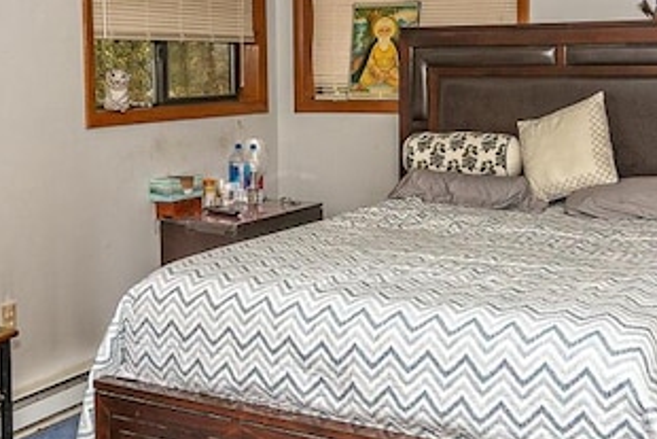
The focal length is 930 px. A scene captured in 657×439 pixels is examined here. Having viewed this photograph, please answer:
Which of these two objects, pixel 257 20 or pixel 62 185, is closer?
pixel 62 185

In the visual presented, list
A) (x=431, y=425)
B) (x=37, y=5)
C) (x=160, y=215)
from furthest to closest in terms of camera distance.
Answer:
1. (x=160, y=215)
2. (x=37, y=5)
3. (x=431, y=425)

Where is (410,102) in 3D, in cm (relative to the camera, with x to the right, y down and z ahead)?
(43, -61, 485)

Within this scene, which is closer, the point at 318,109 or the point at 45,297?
the point at 45,297

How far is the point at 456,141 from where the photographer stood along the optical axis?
4.50m

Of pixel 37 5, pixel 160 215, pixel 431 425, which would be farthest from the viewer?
pixel 160 215

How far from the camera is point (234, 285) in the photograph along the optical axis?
9.18 feet

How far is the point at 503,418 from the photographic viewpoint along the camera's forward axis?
7.74ft

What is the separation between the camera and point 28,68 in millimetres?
3925

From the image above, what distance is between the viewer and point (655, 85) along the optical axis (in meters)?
4.19

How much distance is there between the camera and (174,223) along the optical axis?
453 cm

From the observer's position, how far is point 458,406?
2.41 m

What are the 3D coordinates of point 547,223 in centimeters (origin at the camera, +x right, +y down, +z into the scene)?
(90, 2, 379)

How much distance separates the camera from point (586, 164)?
4073 millimetres

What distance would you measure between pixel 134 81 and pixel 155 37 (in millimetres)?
250

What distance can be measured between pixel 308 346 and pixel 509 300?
1.86 feet

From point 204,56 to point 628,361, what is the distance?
3387mm

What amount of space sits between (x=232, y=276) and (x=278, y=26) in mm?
2951

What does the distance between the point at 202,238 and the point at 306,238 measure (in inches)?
44.8

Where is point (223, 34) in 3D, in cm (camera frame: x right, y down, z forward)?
(-57, -101, 508)

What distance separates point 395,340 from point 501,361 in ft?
0.96

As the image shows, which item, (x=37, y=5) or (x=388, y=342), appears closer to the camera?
(x=388, y=342)

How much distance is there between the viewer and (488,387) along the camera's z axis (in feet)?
7.81
